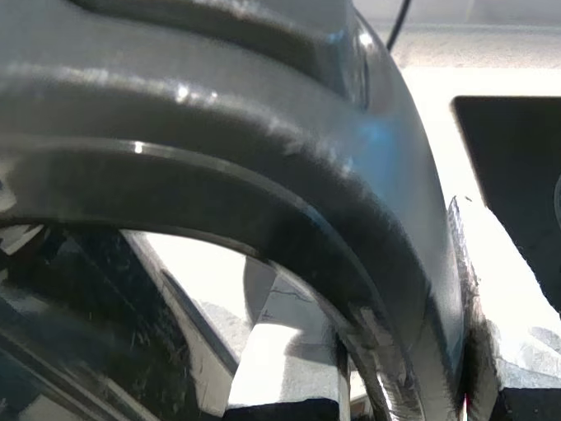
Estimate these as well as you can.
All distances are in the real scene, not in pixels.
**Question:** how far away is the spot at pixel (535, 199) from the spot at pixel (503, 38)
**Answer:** Around 19.4 centimetres.

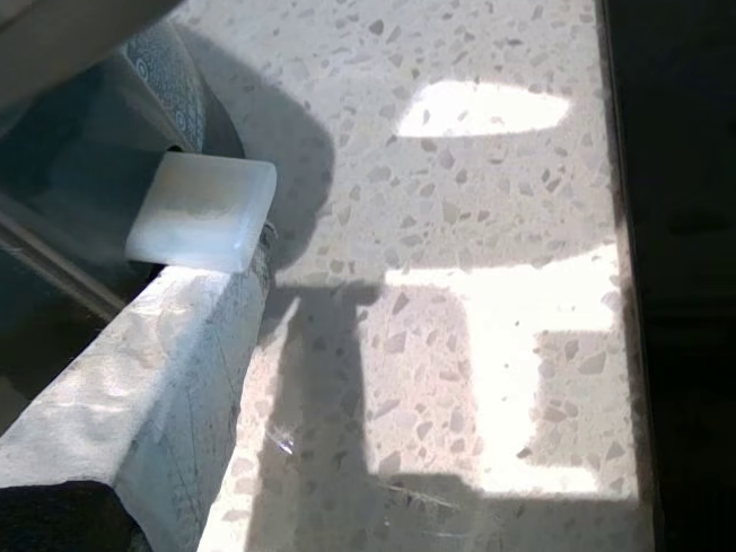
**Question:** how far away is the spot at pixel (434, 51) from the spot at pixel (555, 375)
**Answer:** Around 9.2 centimetres.

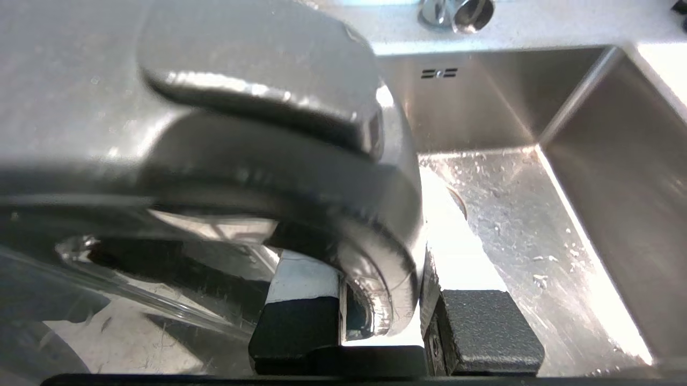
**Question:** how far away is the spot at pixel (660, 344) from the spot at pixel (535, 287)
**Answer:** Around 14.2 centimetres.

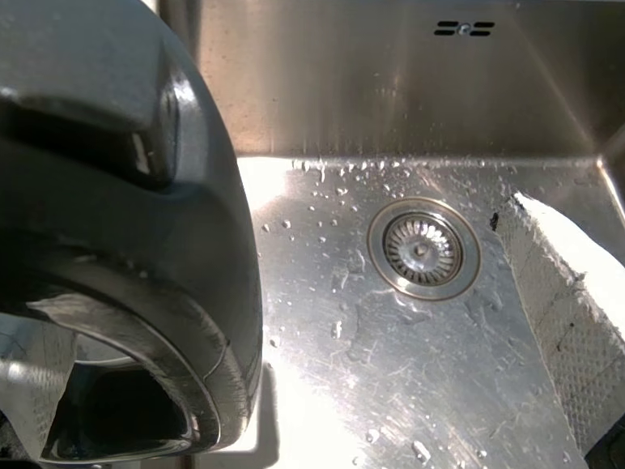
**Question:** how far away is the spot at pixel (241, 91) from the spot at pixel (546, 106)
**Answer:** Around 30.7 centimetres.

